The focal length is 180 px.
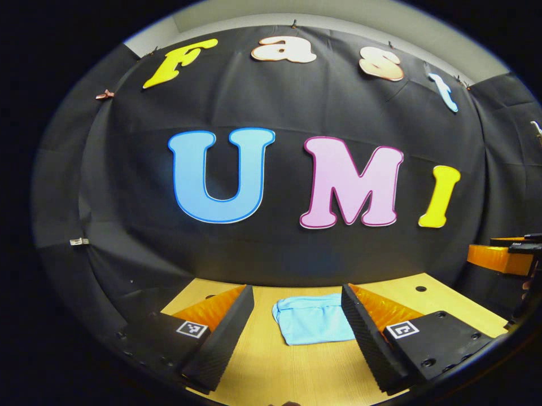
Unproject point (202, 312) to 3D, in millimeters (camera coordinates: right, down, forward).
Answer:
(-48, 79, 92)

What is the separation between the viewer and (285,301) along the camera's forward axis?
0.54 metres

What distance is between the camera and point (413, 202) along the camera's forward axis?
1.638 feet

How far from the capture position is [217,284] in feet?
2.13

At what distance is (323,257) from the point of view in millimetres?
564

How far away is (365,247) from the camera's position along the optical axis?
0.55m

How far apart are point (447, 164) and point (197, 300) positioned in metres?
1.14

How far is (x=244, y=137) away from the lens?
48.8cm

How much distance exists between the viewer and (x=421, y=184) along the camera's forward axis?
0.48 metres

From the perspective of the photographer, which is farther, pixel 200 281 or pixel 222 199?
pixel 200 281

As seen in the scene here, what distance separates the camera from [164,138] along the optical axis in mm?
488

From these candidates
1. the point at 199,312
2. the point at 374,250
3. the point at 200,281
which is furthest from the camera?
the point at 200,281

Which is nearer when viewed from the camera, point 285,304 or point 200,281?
point 285,304

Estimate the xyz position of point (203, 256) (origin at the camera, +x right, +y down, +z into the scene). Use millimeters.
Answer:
(-248, 215, 593)

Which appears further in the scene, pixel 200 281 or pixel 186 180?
pixel 200 281

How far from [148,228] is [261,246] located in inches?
17.17

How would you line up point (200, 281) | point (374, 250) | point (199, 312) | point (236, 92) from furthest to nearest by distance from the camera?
point (200, 281), point (374, 250), point (236, 92), point (199, 312)

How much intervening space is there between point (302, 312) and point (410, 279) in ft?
1.76

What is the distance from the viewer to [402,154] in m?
0.47

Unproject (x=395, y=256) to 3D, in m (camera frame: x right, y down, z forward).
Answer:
(0.475, 0.238, 0.549)

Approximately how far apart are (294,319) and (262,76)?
0.87 metres

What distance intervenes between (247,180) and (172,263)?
0.48m

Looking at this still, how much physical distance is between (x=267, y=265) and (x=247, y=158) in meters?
0.40
